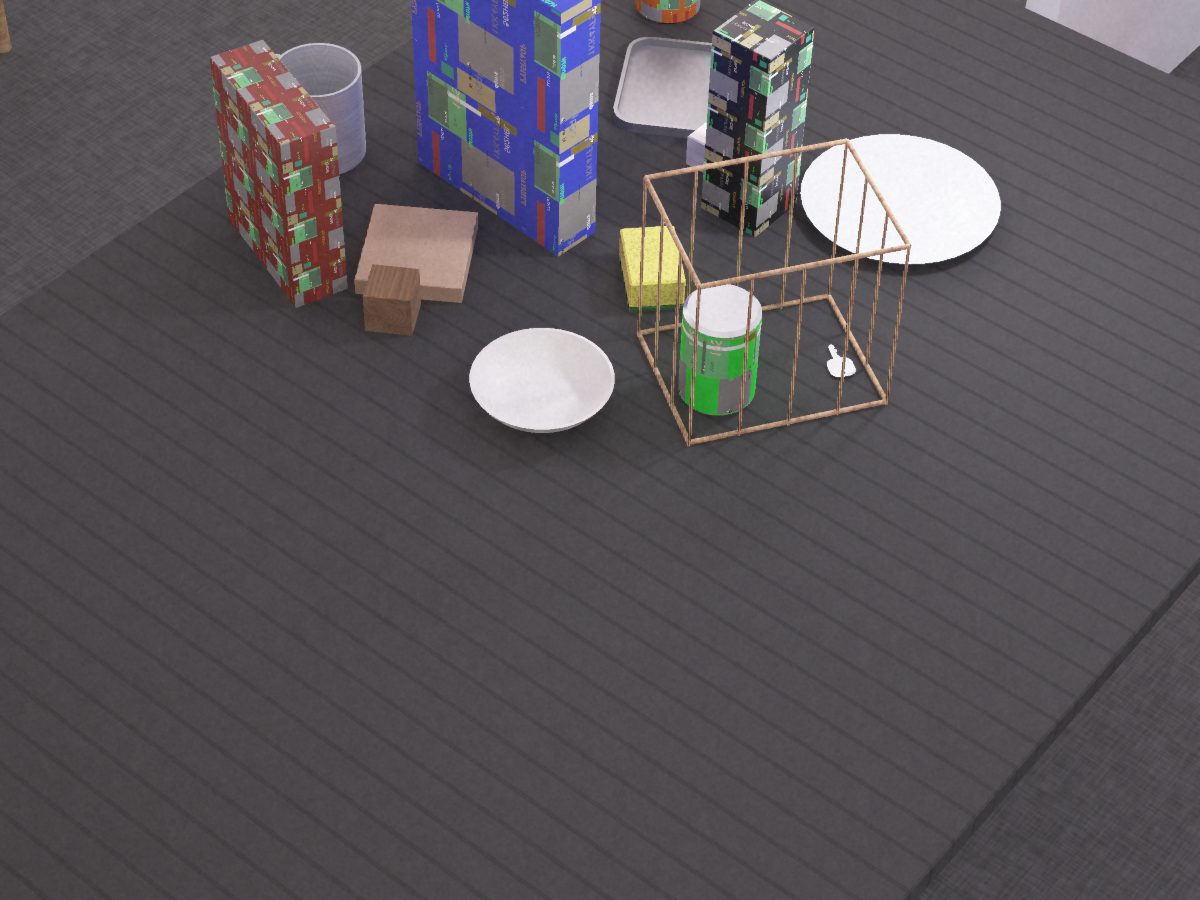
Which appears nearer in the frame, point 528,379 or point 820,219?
point 528,379

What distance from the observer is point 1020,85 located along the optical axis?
8.815 ft

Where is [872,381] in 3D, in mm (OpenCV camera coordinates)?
(264, -66, 2354)

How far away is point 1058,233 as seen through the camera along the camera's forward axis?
2.515 m

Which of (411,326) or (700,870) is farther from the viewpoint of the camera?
(411,326)

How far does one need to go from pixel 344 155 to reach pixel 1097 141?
2.654ft

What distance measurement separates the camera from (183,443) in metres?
2.281

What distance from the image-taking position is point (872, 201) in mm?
2538

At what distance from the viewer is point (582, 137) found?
239.1 centimetres

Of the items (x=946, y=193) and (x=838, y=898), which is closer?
(x=838, y=898)

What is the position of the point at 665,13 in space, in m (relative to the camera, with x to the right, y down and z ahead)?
(0.074, -0.492, 2.735)

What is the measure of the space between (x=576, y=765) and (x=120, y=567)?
461 mm

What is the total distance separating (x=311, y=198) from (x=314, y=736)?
0.560 m

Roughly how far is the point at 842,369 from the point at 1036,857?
35.65 inches

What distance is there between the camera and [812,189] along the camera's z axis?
253.4 centimetres

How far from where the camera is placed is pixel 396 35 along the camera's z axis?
4.030 meters

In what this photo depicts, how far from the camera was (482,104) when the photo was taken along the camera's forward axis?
242.9 cm
